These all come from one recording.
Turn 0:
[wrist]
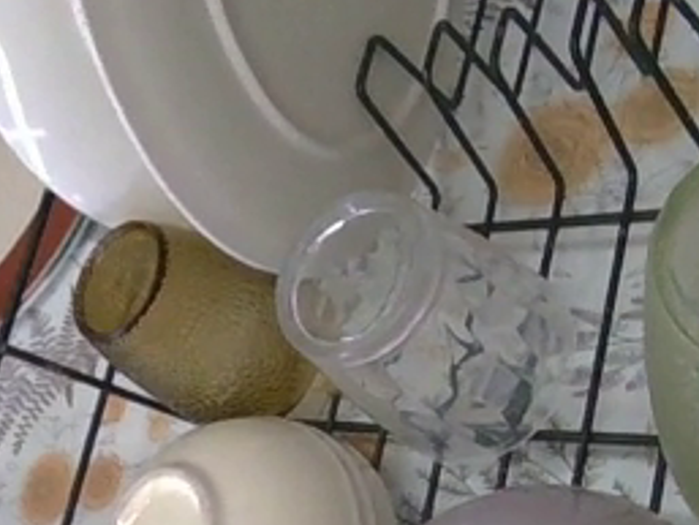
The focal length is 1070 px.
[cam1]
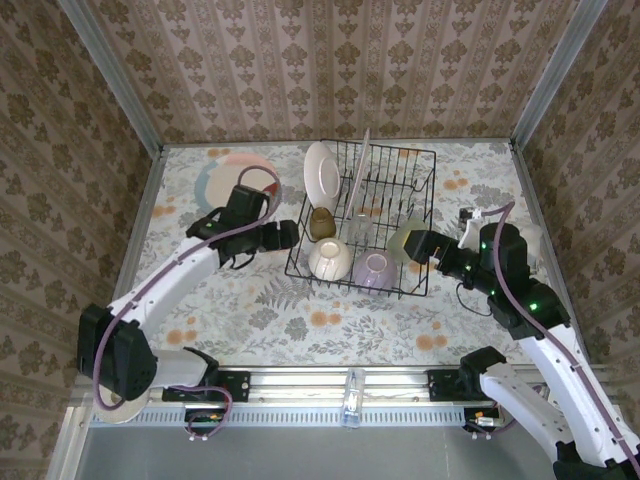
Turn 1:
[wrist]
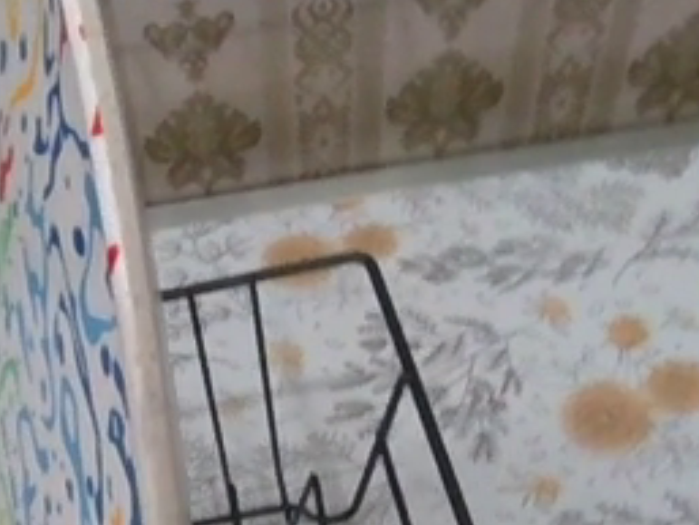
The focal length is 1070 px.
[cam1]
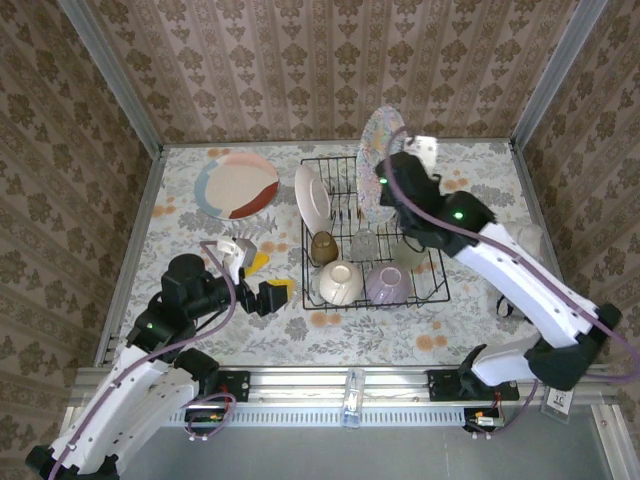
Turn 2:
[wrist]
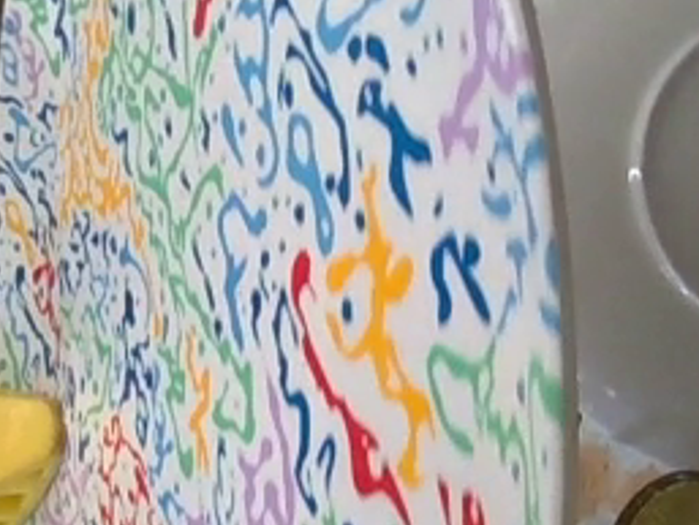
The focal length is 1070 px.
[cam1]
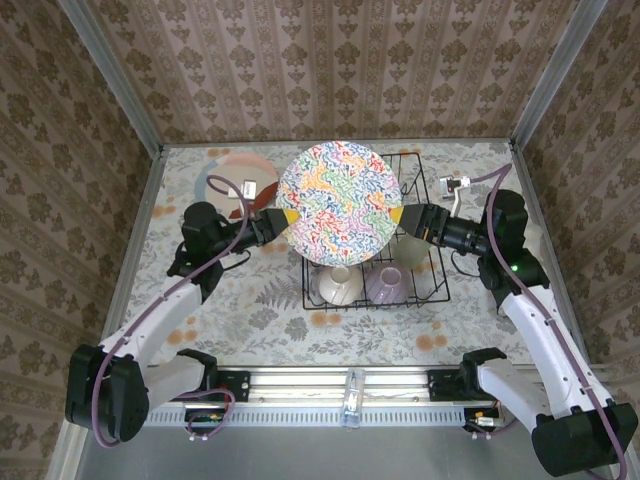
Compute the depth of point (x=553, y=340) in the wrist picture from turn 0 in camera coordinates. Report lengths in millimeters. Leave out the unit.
366

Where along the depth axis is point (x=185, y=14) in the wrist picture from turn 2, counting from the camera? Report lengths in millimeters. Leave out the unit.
174

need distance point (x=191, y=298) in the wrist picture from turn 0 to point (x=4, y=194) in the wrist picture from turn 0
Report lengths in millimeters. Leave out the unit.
319

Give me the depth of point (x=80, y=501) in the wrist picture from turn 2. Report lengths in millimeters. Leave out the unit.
255

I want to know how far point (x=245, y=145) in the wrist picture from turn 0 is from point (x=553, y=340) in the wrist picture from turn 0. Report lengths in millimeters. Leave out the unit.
122

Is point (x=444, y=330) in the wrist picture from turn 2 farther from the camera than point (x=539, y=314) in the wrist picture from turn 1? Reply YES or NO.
NO

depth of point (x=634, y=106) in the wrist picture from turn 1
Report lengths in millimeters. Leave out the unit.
687

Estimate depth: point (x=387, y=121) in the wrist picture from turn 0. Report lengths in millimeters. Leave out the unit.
404

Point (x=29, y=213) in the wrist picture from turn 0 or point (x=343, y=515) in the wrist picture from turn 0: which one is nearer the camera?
point (x=343, y=515) in the wrist picture from turn 0

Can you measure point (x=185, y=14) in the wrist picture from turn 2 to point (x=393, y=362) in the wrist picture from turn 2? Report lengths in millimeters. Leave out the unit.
81

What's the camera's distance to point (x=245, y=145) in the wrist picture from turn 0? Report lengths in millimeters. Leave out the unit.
330

